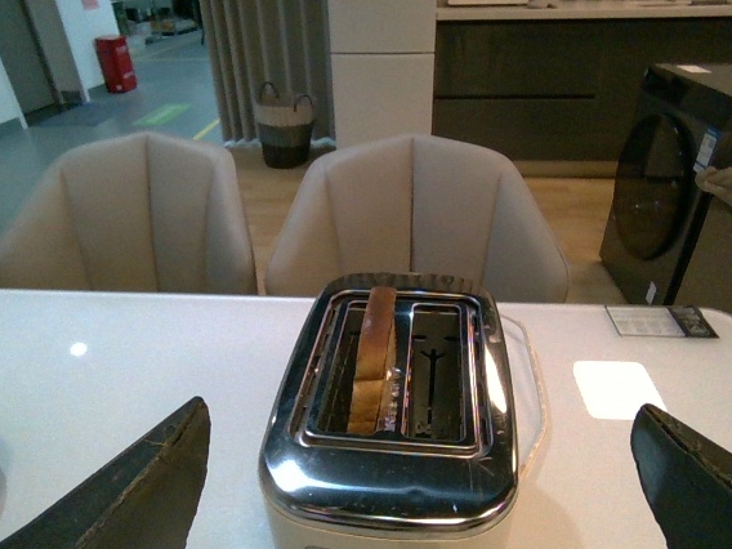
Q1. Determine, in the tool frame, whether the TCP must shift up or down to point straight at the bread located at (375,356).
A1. down

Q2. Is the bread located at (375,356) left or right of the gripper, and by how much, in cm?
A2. left by 1.0 cm

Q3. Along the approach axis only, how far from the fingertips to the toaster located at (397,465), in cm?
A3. 13.0 cm

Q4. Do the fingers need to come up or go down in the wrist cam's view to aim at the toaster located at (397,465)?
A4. down

